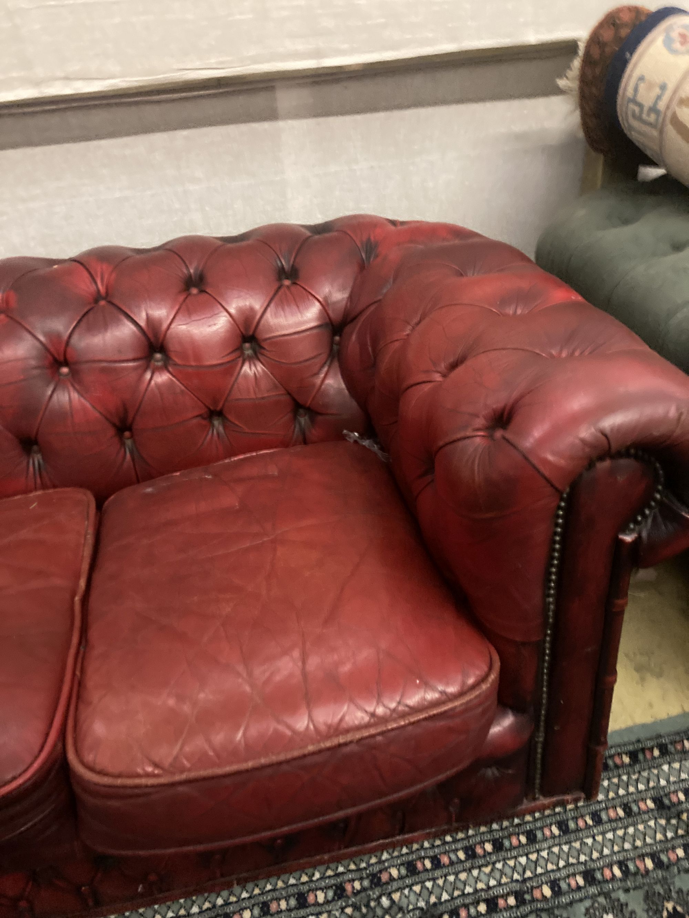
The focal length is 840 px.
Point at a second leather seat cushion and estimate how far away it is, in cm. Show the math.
Position in the image: (266, 655)
Edges: (75, 784), (421, 549)
Span in pixels = sqrt((421 - 75)^2 + (784 - 549)^2) = 418 px
True span: about 54.0 cm
Depth = focal length * true span / span in pixels = 840 * 54.0 / 418 = 108.5 cm
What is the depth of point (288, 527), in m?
1.286
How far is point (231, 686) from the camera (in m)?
1.059
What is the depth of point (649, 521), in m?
1.039
